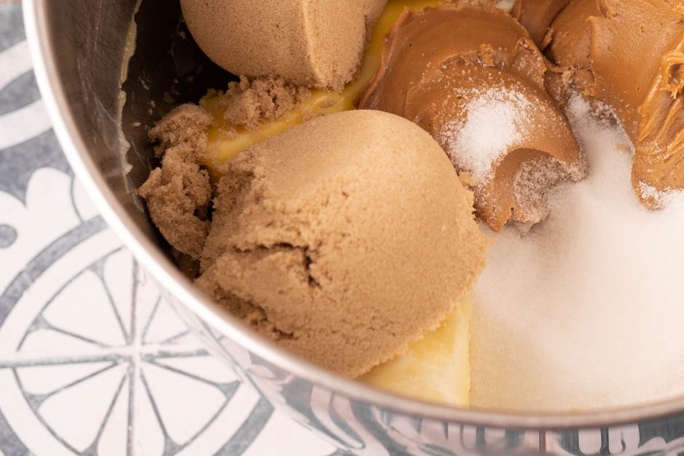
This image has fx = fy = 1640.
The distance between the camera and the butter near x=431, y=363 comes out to 0.443 meters.
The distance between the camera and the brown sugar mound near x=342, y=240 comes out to 0.429 meters.
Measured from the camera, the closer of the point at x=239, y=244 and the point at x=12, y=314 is the point at x=239, y=244.
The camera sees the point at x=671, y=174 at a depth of 0.474 meters.
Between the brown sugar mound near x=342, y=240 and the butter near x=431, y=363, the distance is 0.045 meters.
